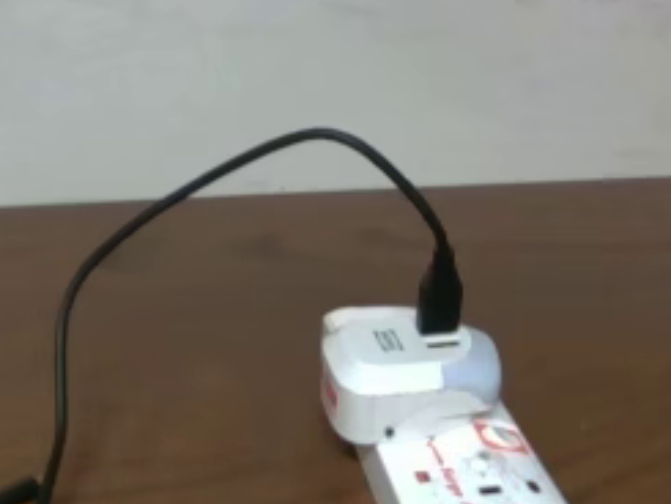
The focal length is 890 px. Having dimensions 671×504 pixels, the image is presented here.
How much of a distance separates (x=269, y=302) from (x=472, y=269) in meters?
0.126

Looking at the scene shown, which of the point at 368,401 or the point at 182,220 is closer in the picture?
the point at 368,401

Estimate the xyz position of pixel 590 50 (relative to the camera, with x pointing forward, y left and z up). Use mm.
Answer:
(631, -169, 134)

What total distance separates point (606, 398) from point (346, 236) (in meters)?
0.202

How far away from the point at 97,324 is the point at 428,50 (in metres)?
0.292

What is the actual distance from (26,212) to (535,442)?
36.4 cm

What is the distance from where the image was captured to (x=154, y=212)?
569mm

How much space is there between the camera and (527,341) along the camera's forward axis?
0.468m

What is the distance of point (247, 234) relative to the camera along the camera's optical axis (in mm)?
562

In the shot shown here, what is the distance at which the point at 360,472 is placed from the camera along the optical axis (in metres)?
0.366

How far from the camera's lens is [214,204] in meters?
0.604

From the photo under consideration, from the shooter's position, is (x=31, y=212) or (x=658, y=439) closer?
(x=658, y=439)

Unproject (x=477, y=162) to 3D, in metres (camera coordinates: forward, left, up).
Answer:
(0.648, -0.098, 0.062)

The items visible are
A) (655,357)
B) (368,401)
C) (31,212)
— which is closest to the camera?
(368,401)

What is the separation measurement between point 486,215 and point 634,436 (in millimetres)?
232

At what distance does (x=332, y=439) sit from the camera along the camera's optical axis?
0.384m

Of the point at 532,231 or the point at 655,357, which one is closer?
the point at 655,357

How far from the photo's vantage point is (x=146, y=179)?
60.1cm

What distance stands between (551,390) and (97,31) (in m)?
0.348

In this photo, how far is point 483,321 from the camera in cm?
48.2

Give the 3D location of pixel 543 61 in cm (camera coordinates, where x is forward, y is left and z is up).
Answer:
(62.7, -13.8, 12.7)

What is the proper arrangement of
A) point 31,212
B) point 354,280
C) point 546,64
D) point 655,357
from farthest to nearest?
point 546,64
point 31,212
point 354,280
point 655,357

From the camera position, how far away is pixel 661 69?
64.8 cm
